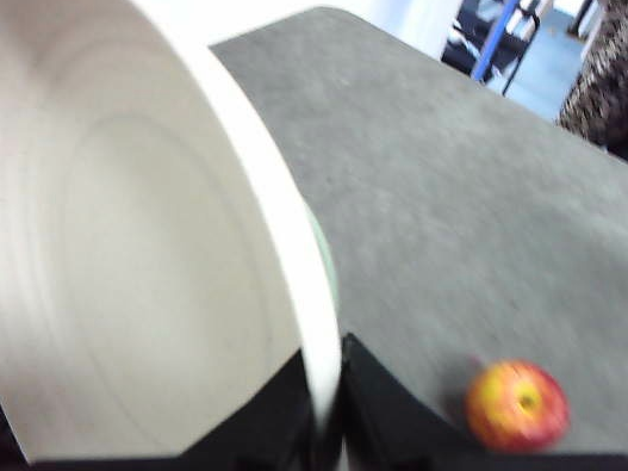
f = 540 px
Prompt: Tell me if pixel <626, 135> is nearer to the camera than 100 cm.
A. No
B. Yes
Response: A

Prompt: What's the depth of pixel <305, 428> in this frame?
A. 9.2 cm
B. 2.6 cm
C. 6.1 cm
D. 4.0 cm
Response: A

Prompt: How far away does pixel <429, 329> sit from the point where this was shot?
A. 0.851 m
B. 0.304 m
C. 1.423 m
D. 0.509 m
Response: D

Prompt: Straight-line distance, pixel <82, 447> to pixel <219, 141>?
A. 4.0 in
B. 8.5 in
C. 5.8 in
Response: C

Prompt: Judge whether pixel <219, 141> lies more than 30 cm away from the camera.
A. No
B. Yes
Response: A

